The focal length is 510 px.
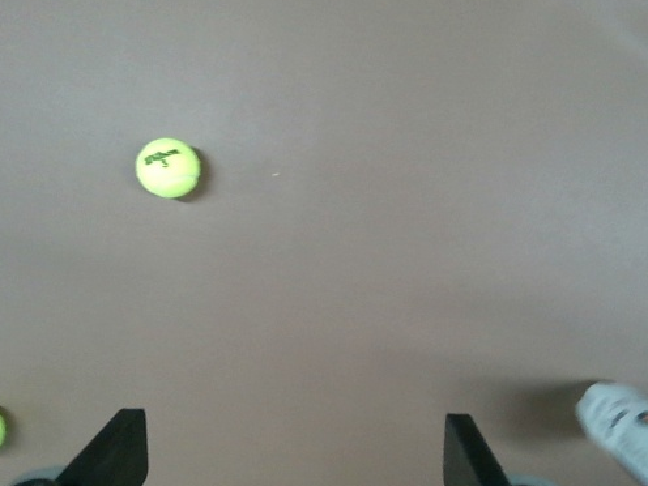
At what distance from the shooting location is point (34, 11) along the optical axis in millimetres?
622

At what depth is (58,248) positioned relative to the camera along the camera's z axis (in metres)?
0.642

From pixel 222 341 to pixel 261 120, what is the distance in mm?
279

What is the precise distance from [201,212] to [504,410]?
1.488ft

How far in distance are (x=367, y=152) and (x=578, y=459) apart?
468 millimetres

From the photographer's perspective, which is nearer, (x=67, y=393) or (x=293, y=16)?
(x=293, y=16)

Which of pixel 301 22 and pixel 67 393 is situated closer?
pixel 301 22

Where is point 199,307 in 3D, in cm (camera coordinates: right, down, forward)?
(-15.7, 8.2, 63.8)

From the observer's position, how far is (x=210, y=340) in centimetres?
64.1

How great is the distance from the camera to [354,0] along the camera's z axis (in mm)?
603

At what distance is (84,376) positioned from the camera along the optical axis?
25.66 inches

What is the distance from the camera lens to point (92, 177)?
2.078ft

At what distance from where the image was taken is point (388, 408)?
0.636 metres

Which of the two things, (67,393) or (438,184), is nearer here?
(438,184)

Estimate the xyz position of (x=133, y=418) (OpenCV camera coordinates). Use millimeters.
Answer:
(-56, 51, 147)

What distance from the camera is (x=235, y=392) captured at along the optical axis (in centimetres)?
64.4

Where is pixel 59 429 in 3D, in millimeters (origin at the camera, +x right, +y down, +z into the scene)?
(-347, 244, 659)

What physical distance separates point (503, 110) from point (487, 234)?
0.150 metres

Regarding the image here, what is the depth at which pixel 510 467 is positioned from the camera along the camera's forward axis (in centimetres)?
63.4

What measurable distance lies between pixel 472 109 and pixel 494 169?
7.7 centimetres

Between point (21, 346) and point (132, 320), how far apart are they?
0.153 metres
